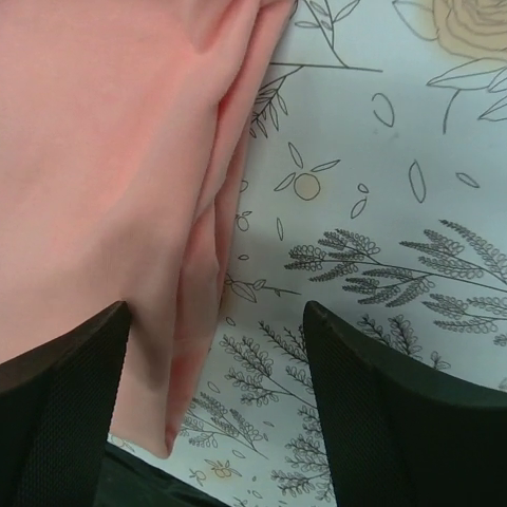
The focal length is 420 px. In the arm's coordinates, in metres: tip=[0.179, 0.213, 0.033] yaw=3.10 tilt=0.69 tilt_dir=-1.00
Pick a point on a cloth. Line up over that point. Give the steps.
Cloth: pixel (64, 137)
Going straight down, the gripper lands at: (227, 300)
Error right in the picture ~ -0.056 m
Error up in the picture ~ 0.060 m
Picture right, in the arm's axes = (cos(yaw), sin(yaw)) = (cos(3.10), sin(3.10)) = (-0.999, 0.042)
Picture up, in the arm's axes = (-sin(yaw), cos(yaw)) = (-0.042, -0.999)
Move = error right * picture right + error up * picture up = -0.056 * (-0.999, 0.042) + 0.060 * (-0.042, -0.999) = (0.053, -0.062) m
Goal = tip + move = (0.179, 0.213) + (0.053, -0.062) = (0.232, 0.151) m
Distance to move = sqrt(0.053**2 + (-0.062)**2) = 0.082 m
Lined up already (within 0.02 m)? 0.082 >= 0.02, so no
